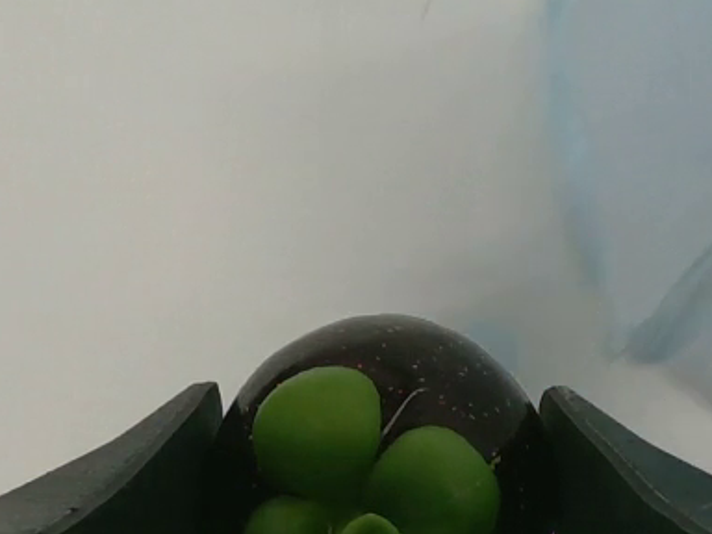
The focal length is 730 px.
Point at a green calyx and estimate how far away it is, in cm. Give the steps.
Pixel: (377, 507)
Edges: (258, 507), (491, 532)
Span in pixels = sqrt((491 - 258)**2 + (532 - 507)**2) = 234 px
Real span ~ 3.8 cm
Distance from the camera = focal length * real span / span in pixels = 730 * 3.8 / 234 = 11.9 cm
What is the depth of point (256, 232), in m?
0.293
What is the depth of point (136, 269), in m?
0.294
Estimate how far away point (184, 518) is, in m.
0.117
